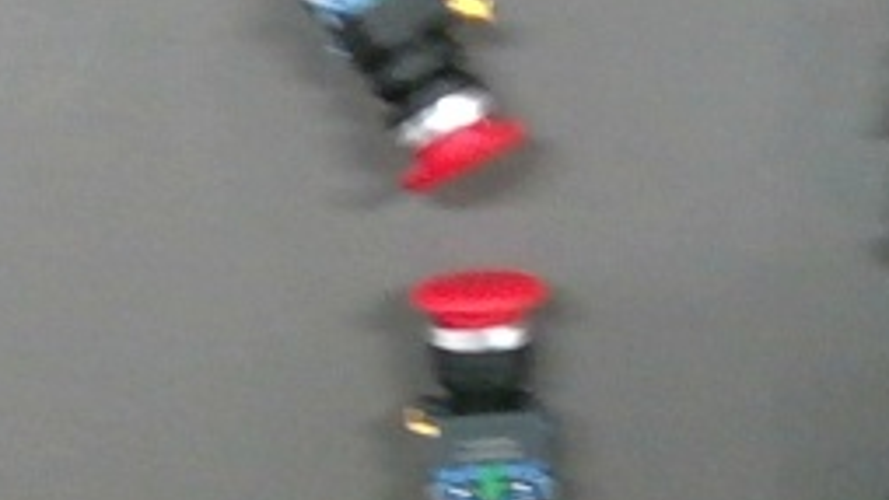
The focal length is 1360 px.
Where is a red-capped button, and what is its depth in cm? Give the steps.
Pixel: (460, 298)
Opposite edges: (414, 298), (544, 298)
Size in the image = 544 - 414 = 130 px
Physical size ≈ 3.7 cm
Depth = focal length * physical size / size in the image = 1360 * 3.7 / 130 = 38.7 cm
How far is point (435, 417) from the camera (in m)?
0.395
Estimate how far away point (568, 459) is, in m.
0.429
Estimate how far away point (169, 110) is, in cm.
40.4
